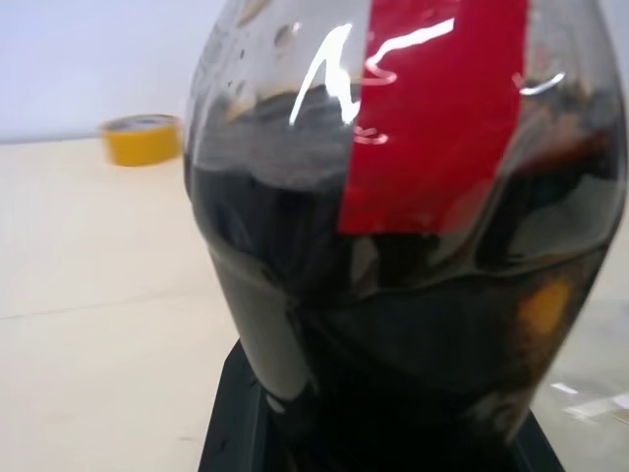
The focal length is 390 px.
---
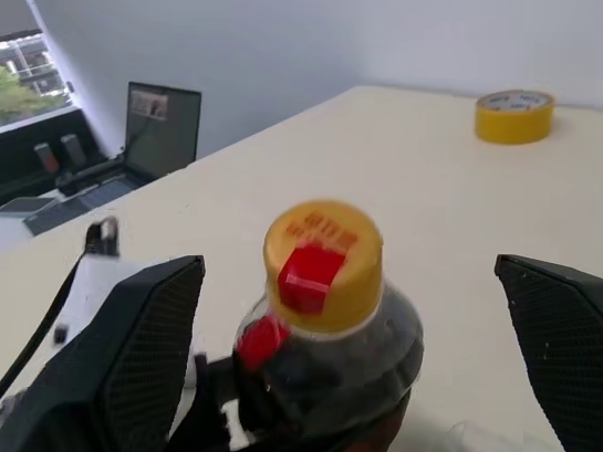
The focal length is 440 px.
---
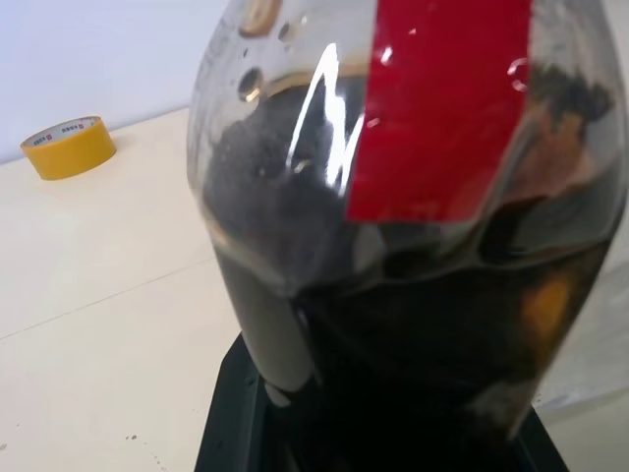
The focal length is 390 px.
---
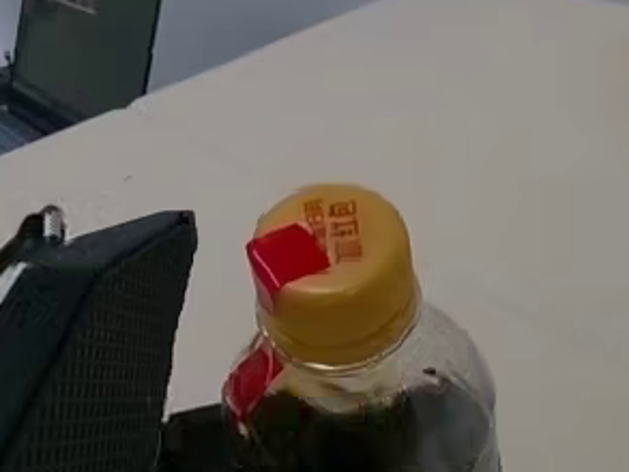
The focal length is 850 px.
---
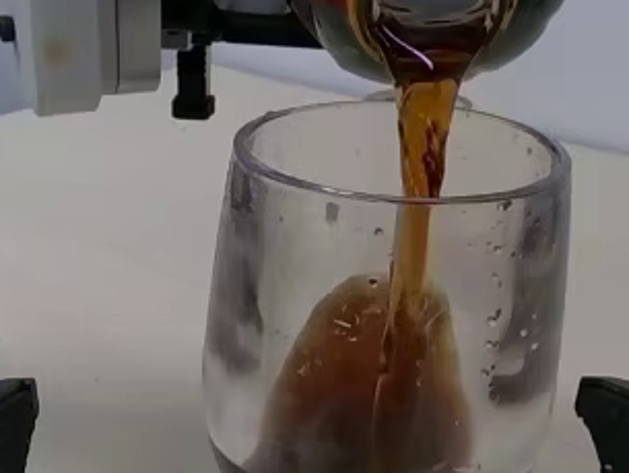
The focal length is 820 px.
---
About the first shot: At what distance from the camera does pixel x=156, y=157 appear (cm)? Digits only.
44.3

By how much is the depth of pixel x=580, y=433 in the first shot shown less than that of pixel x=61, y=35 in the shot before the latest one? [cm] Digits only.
84.8

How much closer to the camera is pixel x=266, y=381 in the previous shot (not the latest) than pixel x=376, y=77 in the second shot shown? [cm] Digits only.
62.6

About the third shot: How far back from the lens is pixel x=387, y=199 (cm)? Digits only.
8.8

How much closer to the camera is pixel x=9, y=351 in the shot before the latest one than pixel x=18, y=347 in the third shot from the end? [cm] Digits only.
14.4

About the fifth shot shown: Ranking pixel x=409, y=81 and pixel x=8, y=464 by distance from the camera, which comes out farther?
pixel x=409, y=81

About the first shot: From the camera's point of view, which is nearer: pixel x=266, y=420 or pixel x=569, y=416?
pixel x=266, y=420

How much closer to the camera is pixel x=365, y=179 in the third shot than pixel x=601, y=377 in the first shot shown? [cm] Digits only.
9.7

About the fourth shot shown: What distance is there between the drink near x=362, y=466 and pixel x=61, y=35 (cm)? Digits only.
93.3

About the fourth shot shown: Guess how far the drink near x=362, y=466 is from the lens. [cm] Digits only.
18.0

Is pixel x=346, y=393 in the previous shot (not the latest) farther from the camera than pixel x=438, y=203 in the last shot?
Yes.

